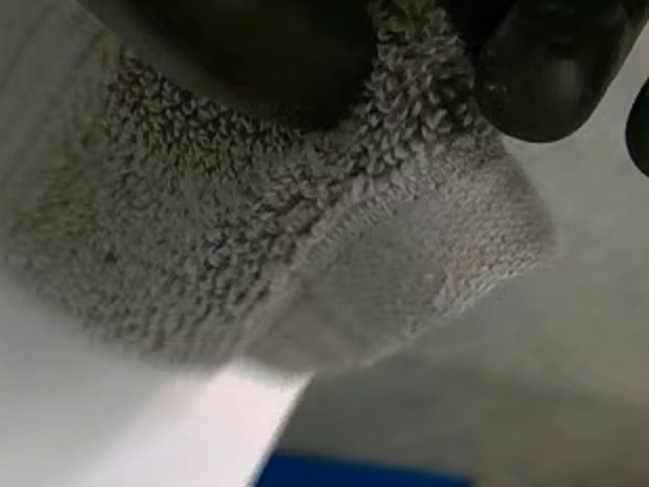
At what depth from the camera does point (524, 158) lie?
711 millimetres

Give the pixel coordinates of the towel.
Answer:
(190, 206)

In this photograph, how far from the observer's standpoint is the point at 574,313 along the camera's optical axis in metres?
0.788

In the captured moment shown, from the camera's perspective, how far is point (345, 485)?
40.18 inches

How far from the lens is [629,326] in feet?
2.540

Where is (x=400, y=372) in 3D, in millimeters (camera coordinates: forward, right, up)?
(921, 85, -142)

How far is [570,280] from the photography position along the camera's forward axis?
0.768 meters

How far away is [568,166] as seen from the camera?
70.1 centimetres

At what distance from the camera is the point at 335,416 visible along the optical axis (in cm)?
100.6

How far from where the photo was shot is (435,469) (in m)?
0.998

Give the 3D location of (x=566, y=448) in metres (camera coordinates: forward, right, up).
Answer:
(0.898, 0.266, -0.225)
